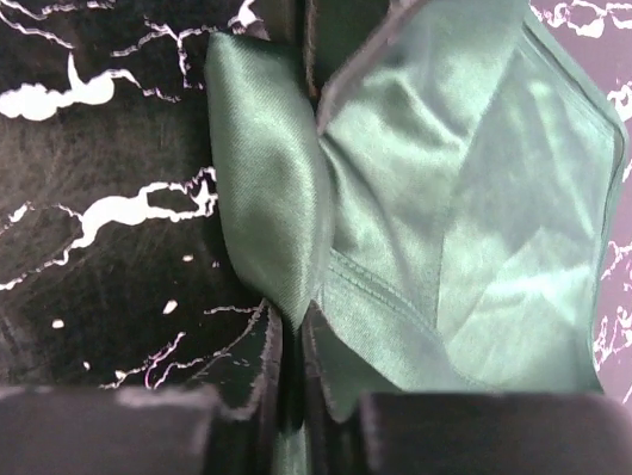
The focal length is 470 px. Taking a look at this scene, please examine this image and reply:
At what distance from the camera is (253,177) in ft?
0.409

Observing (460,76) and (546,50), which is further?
(546,50)

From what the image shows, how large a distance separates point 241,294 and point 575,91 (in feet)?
0.738

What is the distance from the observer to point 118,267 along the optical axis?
12.7 cm

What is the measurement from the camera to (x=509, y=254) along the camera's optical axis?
23.2cm

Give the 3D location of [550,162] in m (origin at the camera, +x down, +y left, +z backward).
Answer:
(-0.039, -0.123, -0.250)

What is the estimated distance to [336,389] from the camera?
0.077m

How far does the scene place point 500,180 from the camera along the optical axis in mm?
225

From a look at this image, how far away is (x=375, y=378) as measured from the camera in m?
0.083

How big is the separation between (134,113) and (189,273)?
0.159ft

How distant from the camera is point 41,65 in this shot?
116 mm

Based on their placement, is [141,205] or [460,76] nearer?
[141,205]

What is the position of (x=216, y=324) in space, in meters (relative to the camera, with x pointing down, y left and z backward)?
(0.027, 0.031, -0.144)

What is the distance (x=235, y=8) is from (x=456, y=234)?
5.00 inches

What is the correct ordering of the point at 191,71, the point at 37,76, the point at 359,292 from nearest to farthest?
the point at 37,76, the point at 191,71, the point at 359,292

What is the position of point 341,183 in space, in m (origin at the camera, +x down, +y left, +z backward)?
(-0.018, -0.009, -0.161)

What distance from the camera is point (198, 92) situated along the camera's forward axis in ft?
0.462

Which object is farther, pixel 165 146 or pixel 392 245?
pixel 392 245

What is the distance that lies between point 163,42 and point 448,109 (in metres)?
0.117

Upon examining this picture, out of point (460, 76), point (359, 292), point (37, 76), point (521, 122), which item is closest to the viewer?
point (37, 76)

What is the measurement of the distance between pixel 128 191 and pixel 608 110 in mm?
283

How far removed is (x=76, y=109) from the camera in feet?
0.398

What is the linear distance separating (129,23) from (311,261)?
0.084 metres
